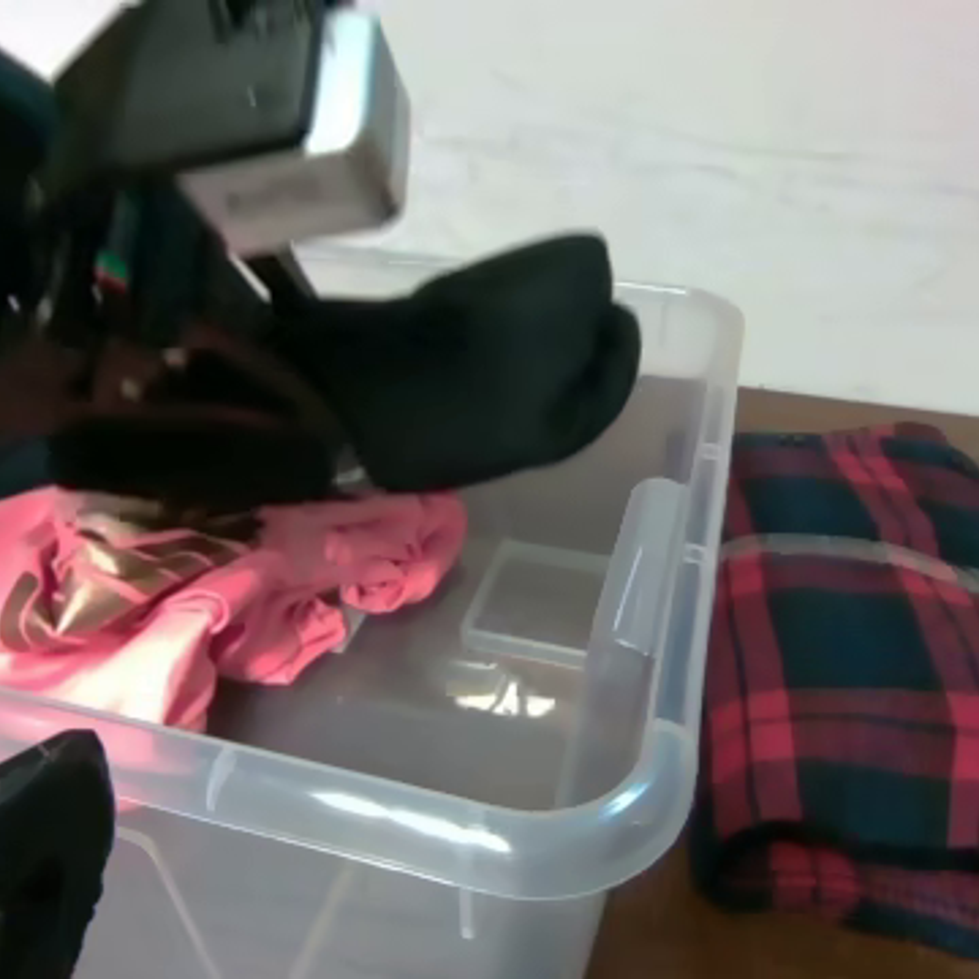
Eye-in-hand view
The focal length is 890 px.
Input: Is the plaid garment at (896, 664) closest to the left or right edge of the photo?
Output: right
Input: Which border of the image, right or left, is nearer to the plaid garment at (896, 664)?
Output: right
